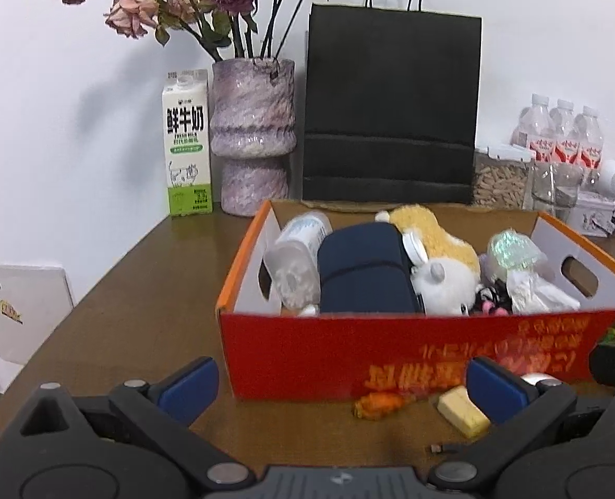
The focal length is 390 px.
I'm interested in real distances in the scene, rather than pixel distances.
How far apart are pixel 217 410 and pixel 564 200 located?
23.53 inches

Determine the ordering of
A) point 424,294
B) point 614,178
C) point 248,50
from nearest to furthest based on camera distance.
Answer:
1. point 424,294
2. point 248,50
3. point 614,178

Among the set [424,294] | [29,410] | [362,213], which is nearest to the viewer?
[29,410]

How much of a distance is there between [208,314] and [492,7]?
0.66 metres

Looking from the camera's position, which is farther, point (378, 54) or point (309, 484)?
point (378, 54)

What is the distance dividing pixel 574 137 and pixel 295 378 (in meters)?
0.68

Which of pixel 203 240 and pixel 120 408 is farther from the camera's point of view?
pixel 203 240

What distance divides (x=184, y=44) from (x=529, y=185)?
2.091 feet

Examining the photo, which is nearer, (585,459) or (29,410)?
(585,459)

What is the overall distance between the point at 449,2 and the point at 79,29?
2.295 ft

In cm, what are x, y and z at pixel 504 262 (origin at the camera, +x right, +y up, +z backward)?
(18.8, -1.1, -34.0)

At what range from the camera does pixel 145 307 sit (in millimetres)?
356

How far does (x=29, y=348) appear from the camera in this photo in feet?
2.90

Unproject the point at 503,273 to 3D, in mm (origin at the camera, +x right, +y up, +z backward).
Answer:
(187, -22, -340)

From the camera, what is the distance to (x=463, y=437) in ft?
0.67

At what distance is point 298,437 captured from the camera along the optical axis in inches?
8.44

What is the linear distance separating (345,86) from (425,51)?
127 mm

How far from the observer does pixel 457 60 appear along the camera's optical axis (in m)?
0.48

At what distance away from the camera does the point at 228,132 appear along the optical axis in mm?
541

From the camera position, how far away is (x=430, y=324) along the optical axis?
0.686ft

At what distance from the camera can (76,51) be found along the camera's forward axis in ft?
1.98

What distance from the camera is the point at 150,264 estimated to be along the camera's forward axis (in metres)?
0.44

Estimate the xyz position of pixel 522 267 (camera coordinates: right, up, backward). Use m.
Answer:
(0.202, -0.016, -0.328)
